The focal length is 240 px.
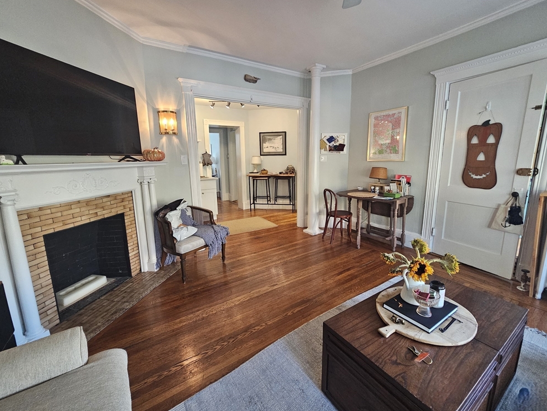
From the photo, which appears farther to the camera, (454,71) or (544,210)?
(454,71)

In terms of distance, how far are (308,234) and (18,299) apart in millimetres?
3446

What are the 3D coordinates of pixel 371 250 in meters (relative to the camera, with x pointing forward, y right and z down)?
(3.34, 1.38, 0.64)

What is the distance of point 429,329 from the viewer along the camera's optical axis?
1.16 metres

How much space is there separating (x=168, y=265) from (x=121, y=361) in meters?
2.03

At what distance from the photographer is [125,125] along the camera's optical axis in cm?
248

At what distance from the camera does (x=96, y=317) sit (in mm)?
2018

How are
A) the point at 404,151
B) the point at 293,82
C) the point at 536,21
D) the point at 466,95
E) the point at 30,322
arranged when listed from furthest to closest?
the point at 293,82, the point at 404,151, the point at 466,95, the point at 536,21, the point at 30,322

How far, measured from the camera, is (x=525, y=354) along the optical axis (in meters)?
1.61

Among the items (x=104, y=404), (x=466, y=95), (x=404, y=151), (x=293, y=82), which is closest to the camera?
(x=104, y=404)

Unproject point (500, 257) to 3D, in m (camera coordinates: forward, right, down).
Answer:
(2.58, 2.47, 0.57)

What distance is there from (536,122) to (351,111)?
89.8 inches

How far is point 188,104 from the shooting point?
312 centimetres

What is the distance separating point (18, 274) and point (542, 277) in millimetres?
4212

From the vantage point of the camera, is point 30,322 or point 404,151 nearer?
point 30,322

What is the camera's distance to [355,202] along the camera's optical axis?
4.18m

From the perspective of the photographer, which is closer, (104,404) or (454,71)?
(104,404)

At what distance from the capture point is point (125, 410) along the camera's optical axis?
87 cm

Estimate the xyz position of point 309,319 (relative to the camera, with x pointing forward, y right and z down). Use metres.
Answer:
(1.98, 0.30, 0.95)

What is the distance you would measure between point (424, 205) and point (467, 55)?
1794mm

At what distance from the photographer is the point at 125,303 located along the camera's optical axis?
86.9 inches

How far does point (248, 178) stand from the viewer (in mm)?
6142

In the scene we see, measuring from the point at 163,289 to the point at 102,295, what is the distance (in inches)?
22.4
